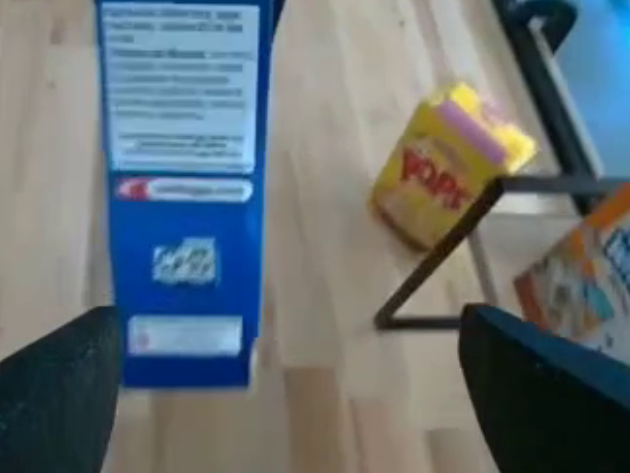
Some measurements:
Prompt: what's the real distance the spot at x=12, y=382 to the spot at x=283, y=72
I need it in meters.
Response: 0.526 m.

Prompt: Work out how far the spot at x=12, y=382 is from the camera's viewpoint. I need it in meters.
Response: 0.072 m.

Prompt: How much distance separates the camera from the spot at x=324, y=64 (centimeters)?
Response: 59.1 cm.

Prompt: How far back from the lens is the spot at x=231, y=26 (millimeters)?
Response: 148 mm.

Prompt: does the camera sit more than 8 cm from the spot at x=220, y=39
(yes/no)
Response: Yes.

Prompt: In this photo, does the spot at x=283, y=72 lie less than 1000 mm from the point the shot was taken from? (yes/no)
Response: Yes.

